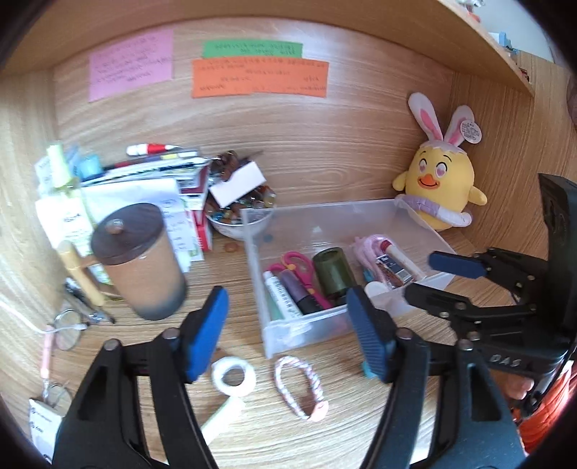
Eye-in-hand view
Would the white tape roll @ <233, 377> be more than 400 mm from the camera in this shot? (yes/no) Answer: No.
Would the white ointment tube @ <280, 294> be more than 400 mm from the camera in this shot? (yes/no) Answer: No.
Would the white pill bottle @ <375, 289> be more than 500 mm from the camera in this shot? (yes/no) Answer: No.
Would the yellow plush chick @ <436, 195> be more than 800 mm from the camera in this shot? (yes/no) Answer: No.
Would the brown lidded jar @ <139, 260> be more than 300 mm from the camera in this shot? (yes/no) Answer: No.
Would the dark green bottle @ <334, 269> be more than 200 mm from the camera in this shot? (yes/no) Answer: Yes.
